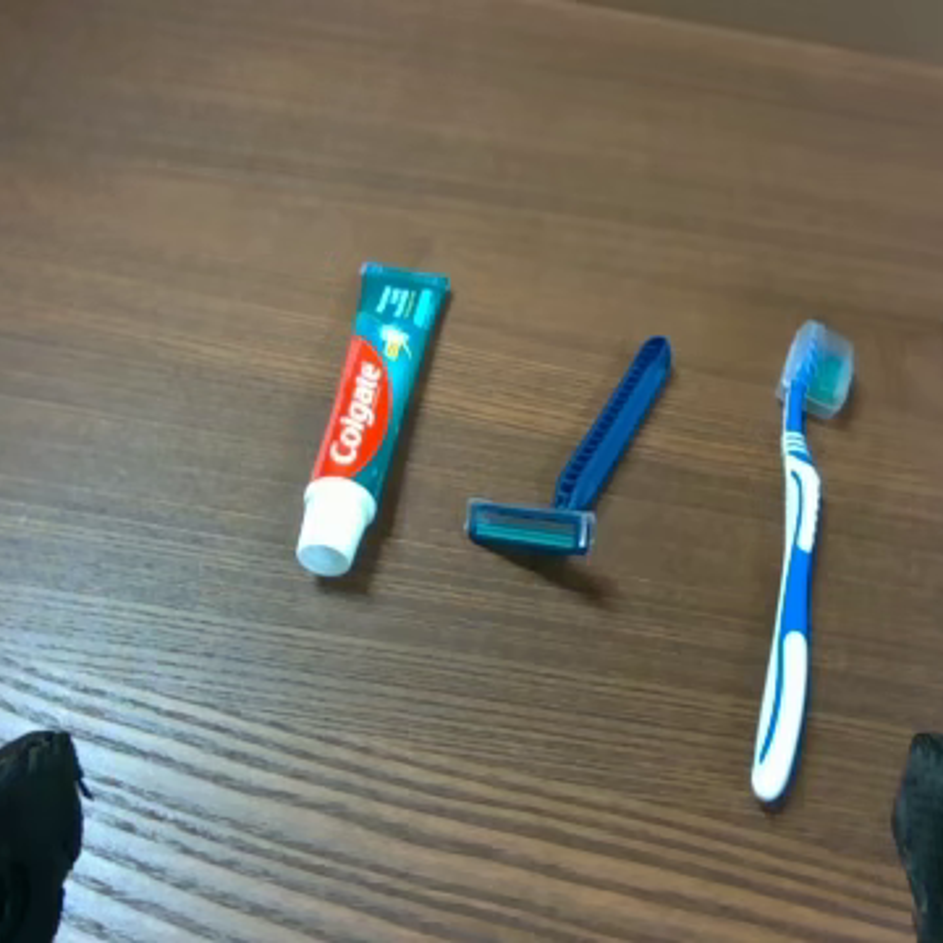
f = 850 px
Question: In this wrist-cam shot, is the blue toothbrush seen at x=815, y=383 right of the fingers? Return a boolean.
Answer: true

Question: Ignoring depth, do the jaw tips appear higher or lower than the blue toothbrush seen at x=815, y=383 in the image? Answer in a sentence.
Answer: The jaw tips are lower in the image.

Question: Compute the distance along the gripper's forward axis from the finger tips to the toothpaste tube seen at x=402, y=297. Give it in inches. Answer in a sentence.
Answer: Along the tool axis, the toothpaste tube seen at x=402, y=297 sits beyond the tool tip by 9.8 inches.

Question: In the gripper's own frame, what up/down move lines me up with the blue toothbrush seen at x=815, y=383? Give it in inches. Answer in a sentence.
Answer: The up/down offset of the blue toothbrush seen at x=815, y=383 from the tool axis, in the gripper frame, is 1.4 inches down.

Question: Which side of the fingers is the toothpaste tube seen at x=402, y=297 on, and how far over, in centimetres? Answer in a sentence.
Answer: The left/right displacement of the toothpaste tube seen at x=402, y=297 relative to the tool tip is 3.5 centimetres left.

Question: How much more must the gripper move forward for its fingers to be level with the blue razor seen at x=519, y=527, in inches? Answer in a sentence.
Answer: In the pointing direction, the distance still to close between the jaws and the blue razor seen at x=519, y=527 is 6.1 inches.

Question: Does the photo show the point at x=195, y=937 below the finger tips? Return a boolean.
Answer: True.

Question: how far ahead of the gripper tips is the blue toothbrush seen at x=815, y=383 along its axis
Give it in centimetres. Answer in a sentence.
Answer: Along where the gripper points, the separation between its tips and the blue toothbrush seen at x=815, y=383 is 22.5 centimetres.

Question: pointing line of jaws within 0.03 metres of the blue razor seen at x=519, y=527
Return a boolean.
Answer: false

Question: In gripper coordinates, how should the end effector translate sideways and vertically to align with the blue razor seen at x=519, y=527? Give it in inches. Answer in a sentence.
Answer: Aligning the claw with the blue razor seen at x=519, y=527 in the gripper frame takes 0.3 inches right and 2.2 inches down.

